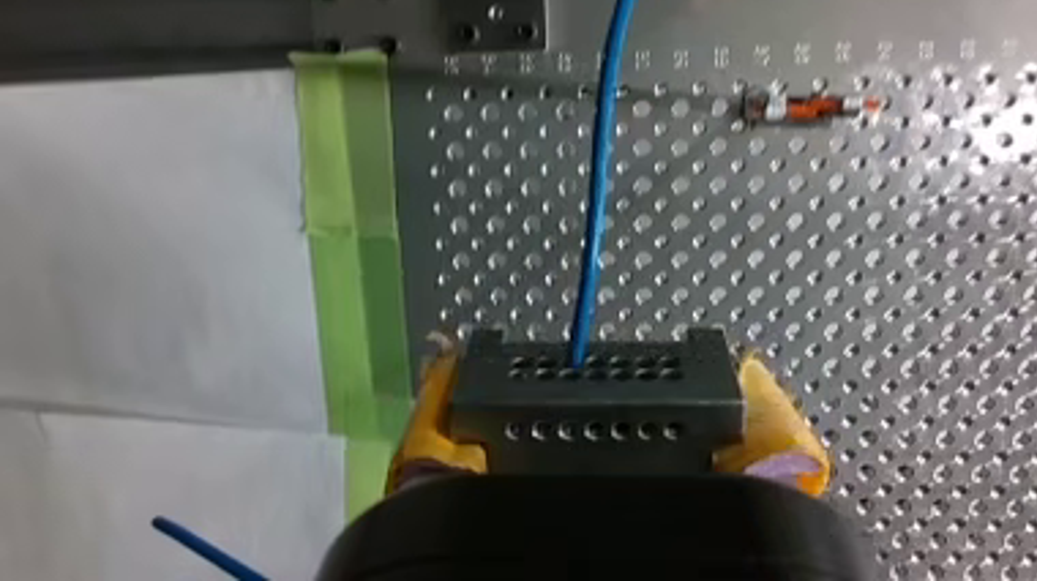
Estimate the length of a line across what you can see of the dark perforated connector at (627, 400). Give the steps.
True span: about 4.2 cm
Edges: (451, 400), (740, 400)
Span in the image = 740 - 451 = 289 px
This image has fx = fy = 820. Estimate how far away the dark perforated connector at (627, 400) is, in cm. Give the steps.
Depth = focal length * true span / span in the image = 820 * 4.2 / 289 = 11.9 cm
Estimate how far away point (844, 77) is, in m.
0.414
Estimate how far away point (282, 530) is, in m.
0.499
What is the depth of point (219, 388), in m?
0.482
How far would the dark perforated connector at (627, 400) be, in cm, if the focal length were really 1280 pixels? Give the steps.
Depth = focal length * true span / span in the image = 1280 * 4.2 / 289 = 18.6 cm
